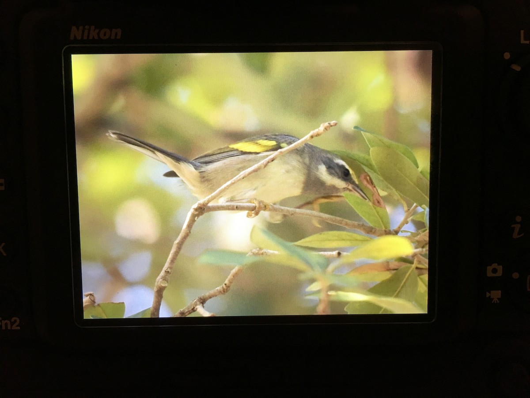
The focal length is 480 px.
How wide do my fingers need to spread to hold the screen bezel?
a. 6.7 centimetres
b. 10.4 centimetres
a.
